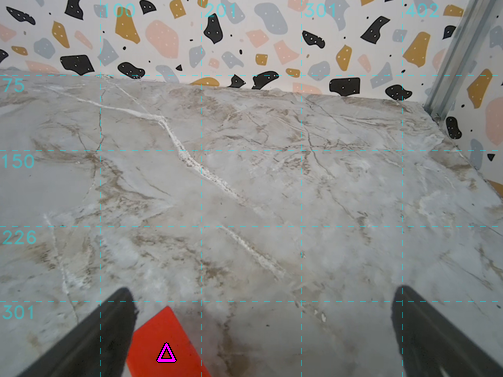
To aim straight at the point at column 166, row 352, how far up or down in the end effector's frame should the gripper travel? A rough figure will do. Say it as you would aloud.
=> Seven centimetres down
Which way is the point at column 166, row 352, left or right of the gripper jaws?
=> Left
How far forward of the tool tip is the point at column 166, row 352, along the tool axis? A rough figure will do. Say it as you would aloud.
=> Two centimetres
